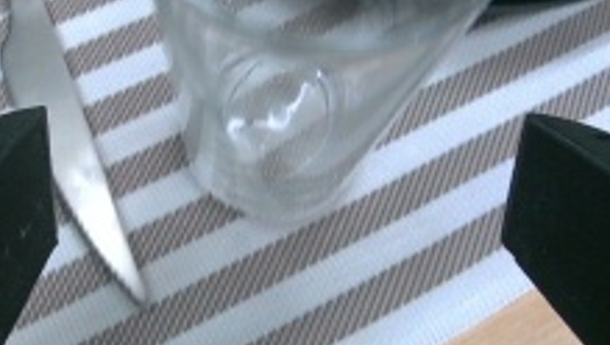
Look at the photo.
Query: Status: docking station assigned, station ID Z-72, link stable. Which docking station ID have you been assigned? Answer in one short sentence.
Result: The assigned docking station ID is Z-72.
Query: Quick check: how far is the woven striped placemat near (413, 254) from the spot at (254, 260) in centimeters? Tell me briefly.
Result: Around 4.8 centimetres.
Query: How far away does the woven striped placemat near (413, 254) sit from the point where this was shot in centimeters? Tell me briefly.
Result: About 19.1 centimetres from the camera.
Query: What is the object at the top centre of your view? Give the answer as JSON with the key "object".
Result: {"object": "clear drinking glass"}
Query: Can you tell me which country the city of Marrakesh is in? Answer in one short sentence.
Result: Marrakesh is in Morocco.
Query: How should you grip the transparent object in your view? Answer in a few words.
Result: Gently, with light, even pressure.
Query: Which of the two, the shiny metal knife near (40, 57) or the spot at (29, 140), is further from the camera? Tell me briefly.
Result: The more distant is the shiny metal knife near (40, 57).
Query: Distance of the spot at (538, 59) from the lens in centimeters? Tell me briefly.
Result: 21.8 centimetres, roughly.
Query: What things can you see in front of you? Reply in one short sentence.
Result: I can see a clear glass, a metal knife and a striped placemat on a wooden surface, with my dark gripper fingers at the sides.
